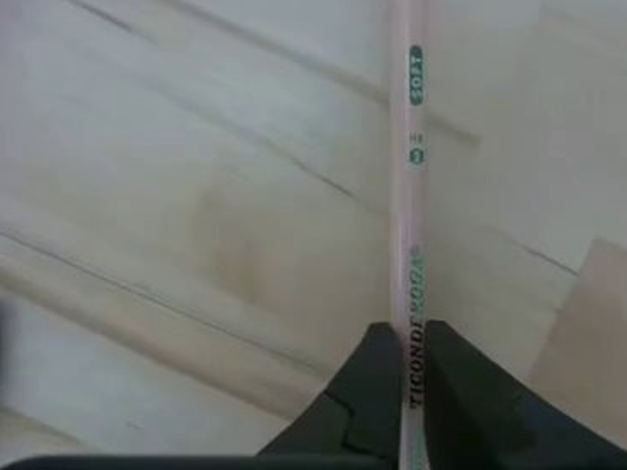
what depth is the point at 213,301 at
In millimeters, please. 121
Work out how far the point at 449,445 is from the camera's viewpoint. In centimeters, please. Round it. 7
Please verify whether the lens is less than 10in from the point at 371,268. Yes.
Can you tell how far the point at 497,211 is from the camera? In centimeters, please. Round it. 12
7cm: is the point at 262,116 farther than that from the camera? Yes.
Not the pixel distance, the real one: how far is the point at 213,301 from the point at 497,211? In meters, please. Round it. 0.06
